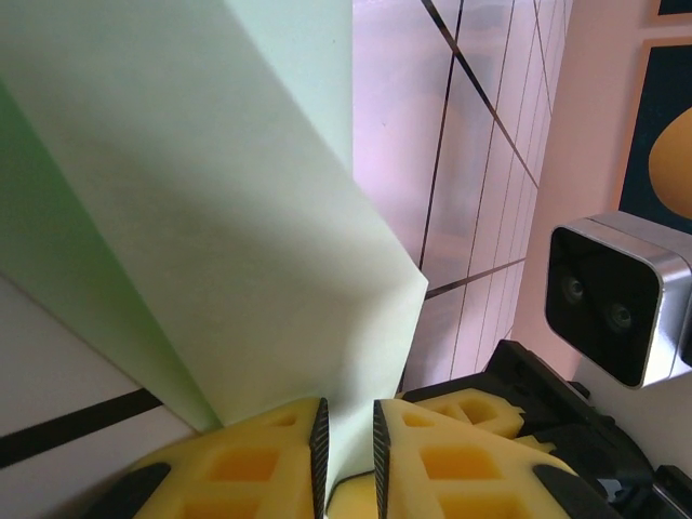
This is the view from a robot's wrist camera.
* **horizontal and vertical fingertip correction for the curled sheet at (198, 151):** Left 0.023 m / up 0.059 m
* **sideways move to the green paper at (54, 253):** Left 0.035 m
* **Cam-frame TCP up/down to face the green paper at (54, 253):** Up
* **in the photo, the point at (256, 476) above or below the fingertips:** Below
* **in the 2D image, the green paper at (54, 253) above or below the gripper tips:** Above
